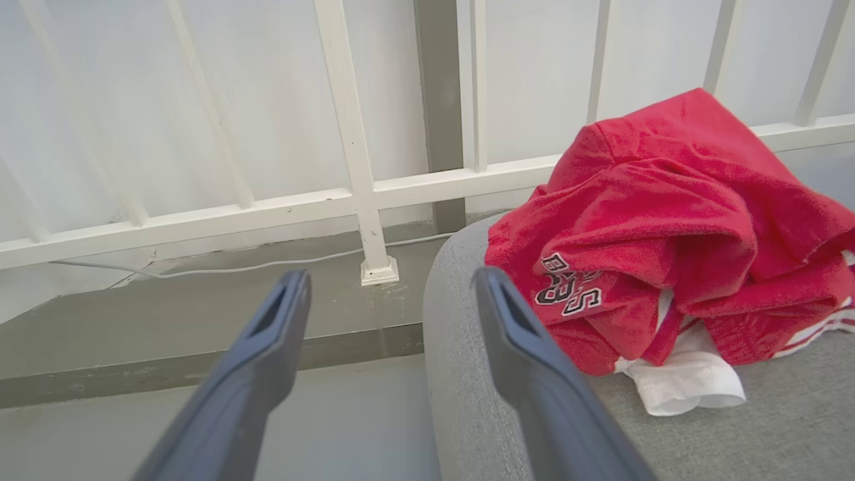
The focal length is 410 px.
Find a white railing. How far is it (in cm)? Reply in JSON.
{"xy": [813, 131], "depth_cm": 66.2}
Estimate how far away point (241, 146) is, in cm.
91.9
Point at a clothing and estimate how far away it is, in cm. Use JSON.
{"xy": [670, 209], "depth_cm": 17.9}
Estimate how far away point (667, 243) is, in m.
0.18
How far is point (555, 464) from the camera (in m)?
0.07
